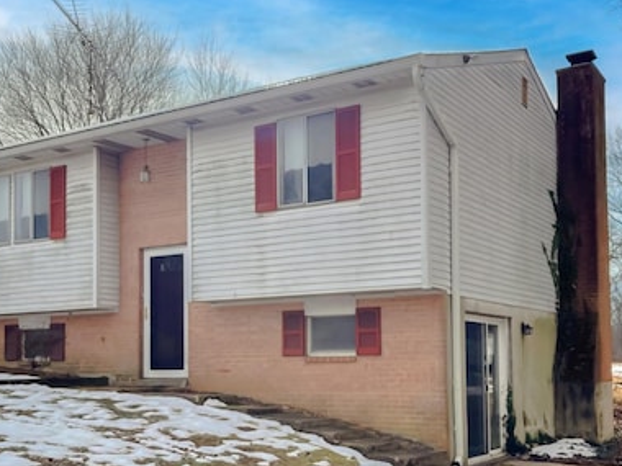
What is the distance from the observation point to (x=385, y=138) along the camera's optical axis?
36.5 ft

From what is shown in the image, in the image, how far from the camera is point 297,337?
39.7 feet

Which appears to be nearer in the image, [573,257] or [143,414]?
[143,414]

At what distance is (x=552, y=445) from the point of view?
13.9 metres

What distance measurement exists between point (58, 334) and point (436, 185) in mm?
7943

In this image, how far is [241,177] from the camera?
12380 mm

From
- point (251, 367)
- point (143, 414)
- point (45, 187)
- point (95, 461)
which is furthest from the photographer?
point (45, 187)

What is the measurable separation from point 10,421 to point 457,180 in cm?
682

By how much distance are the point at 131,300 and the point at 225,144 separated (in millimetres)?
3443

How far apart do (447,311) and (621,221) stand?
36.4 m

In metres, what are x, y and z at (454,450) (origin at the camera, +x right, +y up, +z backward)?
(1.95, -2.97, -10.92)

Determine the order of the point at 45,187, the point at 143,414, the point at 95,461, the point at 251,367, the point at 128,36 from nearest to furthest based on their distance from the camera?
the point at 95,461
the point at 143,414
the point at 251,367
the point at 45,187
the point at 128,36

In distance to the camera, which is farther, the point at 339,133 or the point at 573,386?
the point at 573,386

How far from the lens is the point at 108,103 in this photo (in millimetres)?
29053

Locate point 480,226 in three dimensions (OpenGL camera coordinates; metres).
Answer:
(2.57, 0.09, -12.33)

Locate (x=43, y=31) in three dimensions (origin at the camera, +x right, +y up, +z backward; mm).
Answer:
(-9807, 7372, -28977)

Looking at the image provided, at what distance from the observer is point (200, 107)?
40.9ft

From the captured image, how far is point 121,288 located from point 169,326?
120 cm

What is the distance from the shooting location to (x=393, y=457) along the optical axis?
33.1 ft

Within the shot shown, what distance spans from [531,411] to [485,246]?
3328 millimetres

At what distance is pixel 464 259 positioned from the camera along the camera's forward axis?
11.7 meters

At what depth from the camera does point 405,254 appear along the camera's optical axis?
10.7 m
